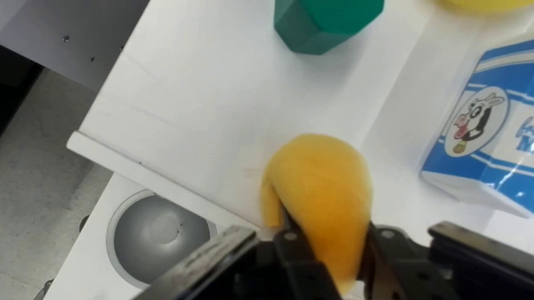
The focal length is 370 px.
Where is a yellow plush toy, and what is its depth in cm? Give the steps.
Position in the image: (324, 176)
Endpoints: (272, 156), (365, 236)
Span in pixels = √((365 - 272)² + (236 - 156)²) = 123 px
True span ≈ 5.3 cm
Depth = focal length · true span / span in pixels = 370 · 5.3 / 123 = 15.9 cm
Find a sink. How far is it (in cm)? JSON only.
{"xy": [155, 247], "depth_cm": 60.3}
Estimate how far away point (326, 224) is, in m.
0.141
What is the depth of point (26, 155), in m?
0.958
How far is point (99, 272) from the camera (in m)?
0.561
